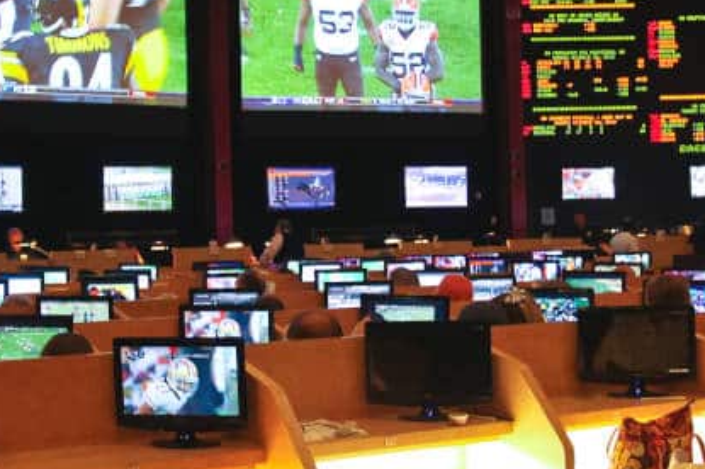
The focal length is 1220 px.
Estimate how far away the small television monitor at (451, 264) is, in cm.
1334.8
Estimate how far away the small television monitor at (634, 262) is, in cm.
1271.9
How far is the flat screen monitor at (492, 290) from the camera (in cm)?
950.8
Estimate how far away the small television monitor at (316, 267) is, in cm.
1161.7
